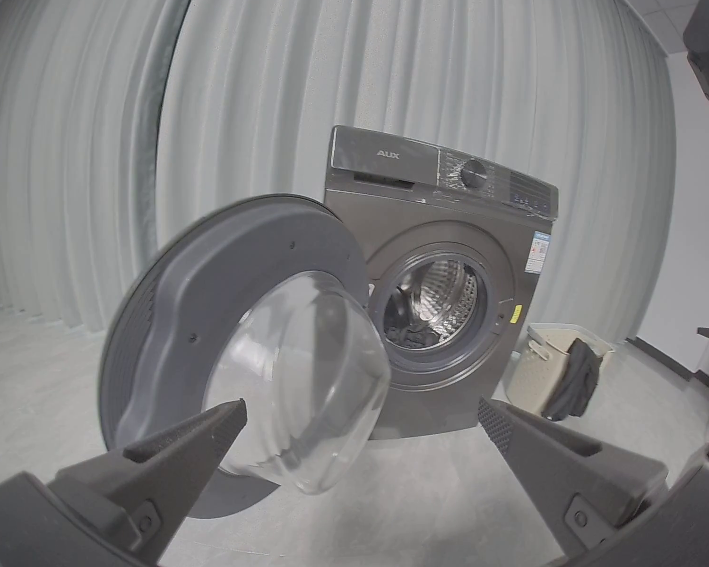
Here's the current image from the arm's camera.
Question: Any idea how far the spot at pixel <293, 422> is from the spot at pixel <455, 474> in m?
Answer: 0.700

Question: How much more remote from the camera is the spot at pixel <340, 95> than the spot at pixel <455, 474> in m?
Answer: 0.135

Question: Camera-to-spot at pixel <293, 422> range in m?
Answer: 0.222

